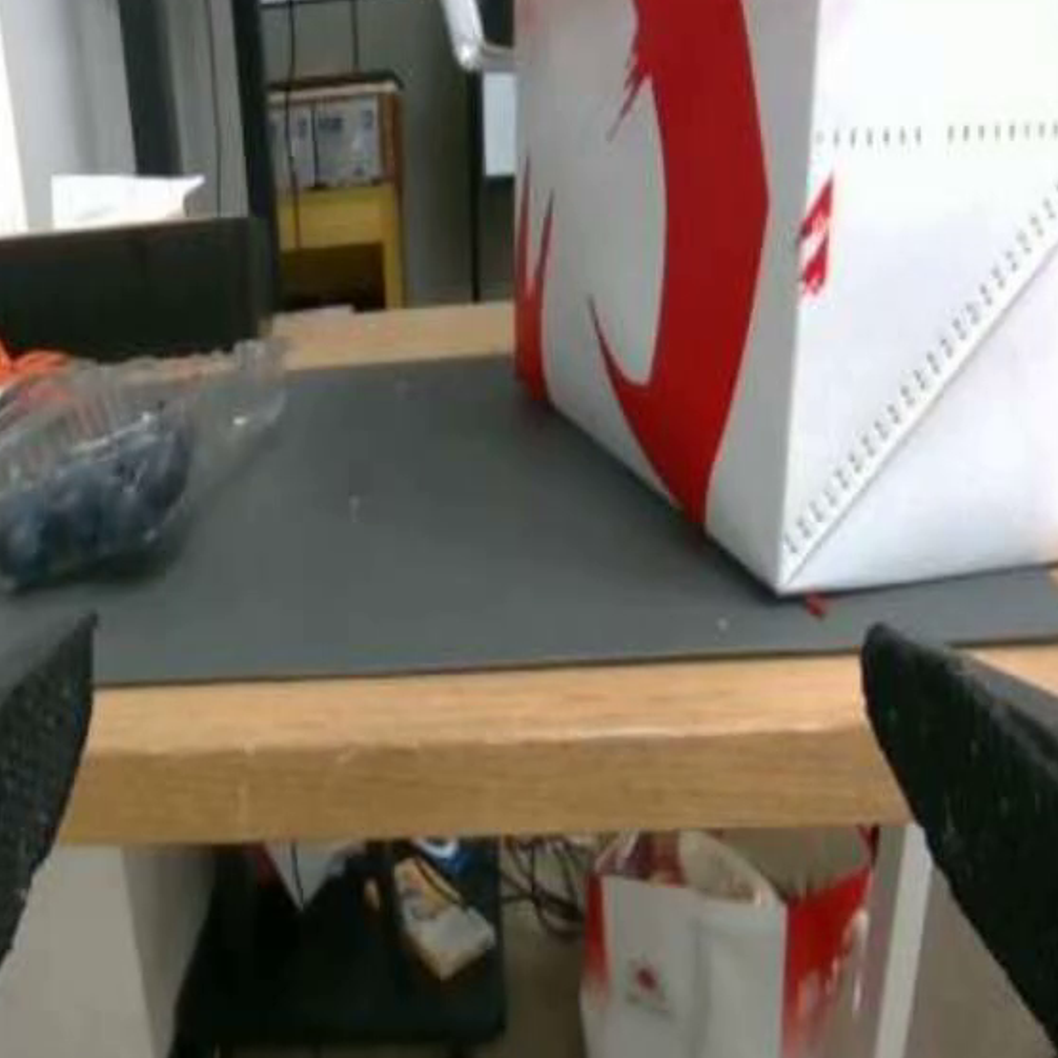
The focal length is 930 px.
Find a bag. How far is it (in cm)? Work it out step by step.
Location: (721, 954)
Opposite edges: (579, 1002), (826, 1022)
Size in the image = √((826 - 579)² + (1022 - 1002)²) = 248 px
True size ≈ 26.2 cm
Distance from the camera = focal length × true size / size in the image = 930 × 26.2 / 248 = 98.2 cm
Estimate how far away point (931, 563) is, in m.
0.274
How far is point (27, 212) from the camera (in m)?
0.853
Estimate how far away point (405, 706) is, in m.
0.247
